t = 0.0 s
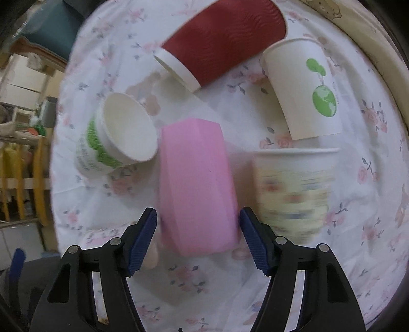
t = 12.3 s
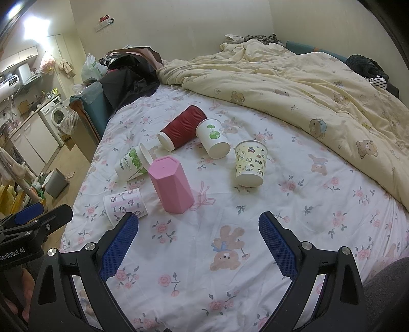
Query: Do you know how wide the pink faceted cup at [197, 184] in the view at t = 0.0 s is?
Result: 5 centimetres.
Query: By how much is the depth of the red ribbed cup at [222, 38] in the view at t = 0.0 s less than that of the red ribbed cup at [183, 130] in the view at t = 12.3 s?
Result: 30 centimetres.
